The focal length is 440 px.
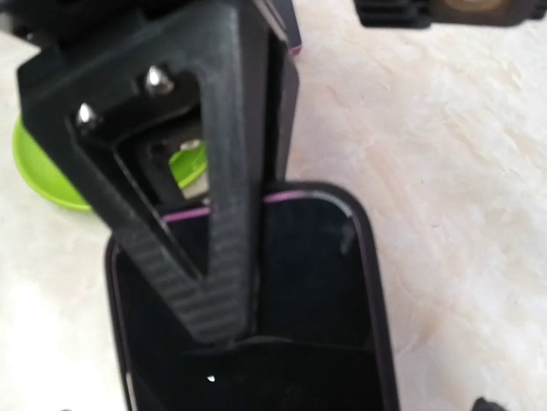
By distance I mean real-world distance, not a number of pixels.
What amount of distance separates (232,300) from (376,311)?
0.033 meters

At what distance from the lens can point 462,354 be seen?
23.7 cm

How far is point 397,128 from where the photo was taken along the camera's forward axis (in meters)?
0.331

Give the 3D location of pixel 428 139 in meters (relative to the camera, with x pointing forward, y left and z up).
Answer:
(0.329, -0.125, 0.052)

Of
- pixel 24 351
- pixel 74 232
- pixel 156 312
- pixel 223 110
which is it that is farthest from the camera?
pixel 74 232

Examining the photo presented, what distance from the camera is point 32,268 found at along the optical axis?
9.55 inches

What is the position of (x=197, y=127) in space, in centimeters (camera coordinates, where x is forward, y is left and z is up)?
(12.7, 2.1, 2.3)

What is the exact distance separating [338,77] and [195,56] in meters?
0.288

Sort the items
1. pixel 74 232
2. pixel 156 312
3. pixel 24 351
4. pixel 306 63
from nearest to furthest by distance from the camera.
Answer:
pixel 156 312 < pixel 24 351 < pixel 74 232 < pixel 306 63

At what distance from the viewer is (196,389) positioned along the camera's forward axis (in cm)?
10.9

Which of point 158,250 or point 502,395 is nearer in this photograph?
point 158,250

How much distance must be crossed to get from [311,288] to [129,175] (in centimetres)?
5.7

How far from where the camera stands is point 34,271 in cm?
24.1

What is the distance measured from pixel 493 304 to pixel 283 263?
0.696 ft

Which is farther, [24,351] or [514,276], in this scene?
[514,276]

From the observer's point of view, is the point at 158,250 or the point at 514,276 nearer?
the point at 158,250

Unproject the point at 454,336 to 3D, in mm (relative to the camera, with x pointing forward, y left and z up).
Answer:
(242, -110, -78)

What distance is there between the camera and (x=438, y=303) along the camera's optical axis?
0.253 m

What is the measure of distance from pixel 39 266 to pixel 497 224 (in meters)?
0.306

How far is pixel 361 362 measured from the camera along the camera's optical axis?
3.79 inches

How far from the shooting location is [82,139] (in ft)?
0.341

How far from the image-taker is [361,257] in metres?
0.097

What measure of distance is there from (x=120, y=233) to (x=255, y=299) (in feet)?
0.124
